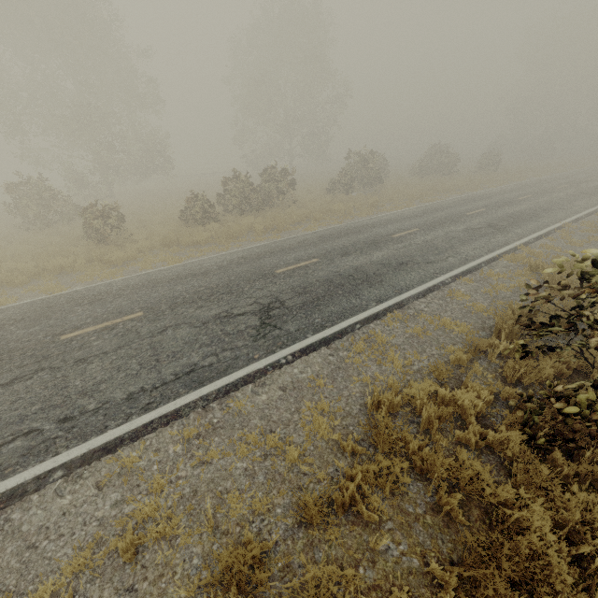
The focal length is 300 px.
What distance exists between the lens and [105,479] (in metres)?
4.03

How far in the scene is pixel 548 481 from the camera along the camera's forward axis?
3652mm

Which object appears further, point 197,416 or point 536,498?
point 197,416

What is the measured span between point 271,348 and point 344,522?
3.38 m

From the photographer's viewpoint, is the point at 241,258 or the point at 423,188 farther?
the point at 423,188

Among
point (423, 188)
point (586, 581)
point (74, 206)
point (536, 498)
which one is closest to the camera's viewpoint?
point (586, 581)

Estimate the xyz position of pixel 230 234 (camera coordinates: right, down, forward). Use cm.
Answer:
(-341, -318, 1484)

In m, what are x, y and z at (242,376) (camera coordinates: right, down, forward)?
(-1.06, 1.45, 5.62)

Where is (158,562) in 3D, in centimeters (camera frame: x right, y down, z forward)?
(-151, 283, 322)

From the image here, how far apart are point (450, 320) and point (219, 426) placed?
225 inches

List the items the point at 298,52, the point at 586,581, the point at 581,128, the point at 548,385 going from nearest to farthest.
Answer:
the point at 586,581, the point at 548,385, the point at 298,52, the point at 581,128

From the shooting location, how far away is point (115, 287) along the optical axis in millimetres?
9602

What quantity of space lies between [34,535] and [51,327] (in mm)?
5284

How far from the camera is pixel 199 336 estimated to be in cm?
671

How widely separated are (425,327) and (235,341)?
4333 millimetres

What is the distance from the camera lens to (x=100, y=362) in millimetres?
6047

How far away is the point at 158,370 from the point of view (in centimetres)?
578

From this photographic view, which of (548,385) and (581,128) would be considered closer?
(548,385)

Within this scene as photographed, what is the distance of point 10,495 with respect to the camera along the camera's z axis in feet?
12.7

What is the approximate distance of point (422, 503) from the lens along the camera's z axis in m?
3.66

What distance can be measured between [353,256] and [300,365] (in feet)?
19.5

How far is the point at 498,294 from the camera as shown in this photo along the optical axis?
27.0 ft
